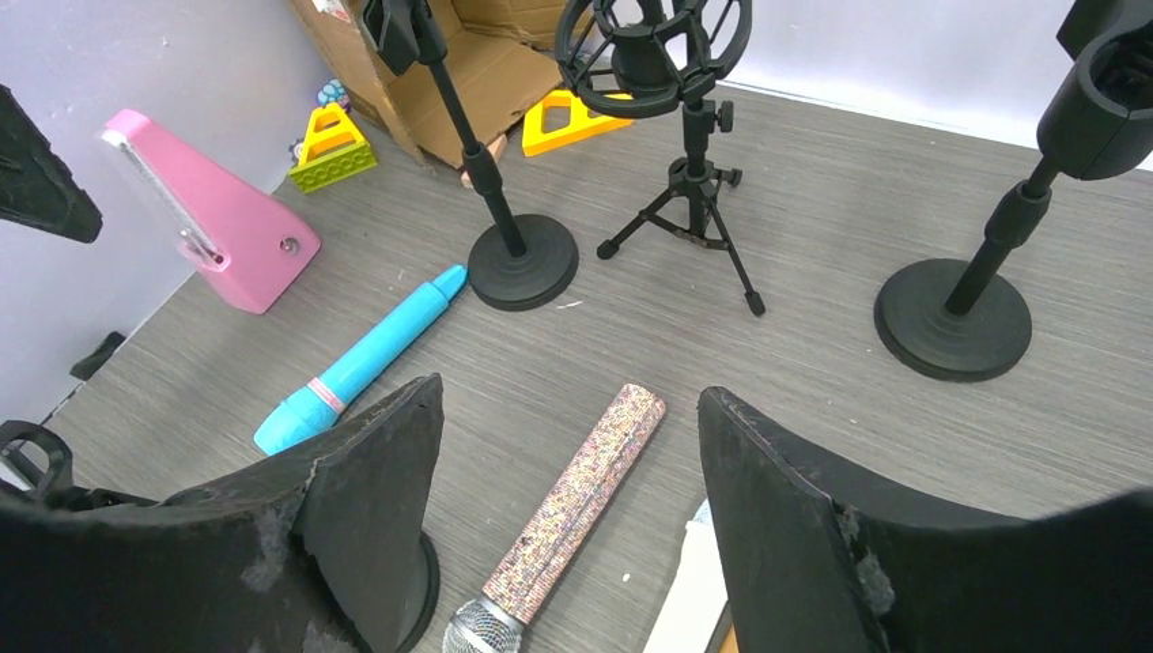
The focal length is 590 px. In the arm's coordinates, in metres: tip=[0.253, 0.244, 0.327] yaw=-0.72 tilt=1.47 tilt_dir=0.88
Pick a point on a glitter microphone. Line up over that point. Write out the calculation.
Glitter microphone: pixel (490, 622)
Where the gripper would land: (665, 598)
Error right in the picture ~ -0.110 m
Error up in the picture ~ -0.018 m
Picture right, in the arm's axes = (cos(yaw), sin(yaw)) = (cos(-0.72), sin(-0.72)) = (0.752, -0.659)
Picture up, in the arm's axes = (-sin(yaw), cos(yaw)) = (0.659, 0.752)
Move = error right * picture right + error up * picture up = -0.110 * (0.752, -0.659) + (-0.018) * (0.659, 0.752) = (-0.095, 0.059) m
Target = tip + move = (0.253, 0.244) + (-0.095, 0.059) = (0.158, 0.303) m
Distance to move = sqrt((-0.095)**2 + 0.059**2) = 0.112 m
Lined up to begin with (within 0.02 m)? 0.112 >= 0.02, so no
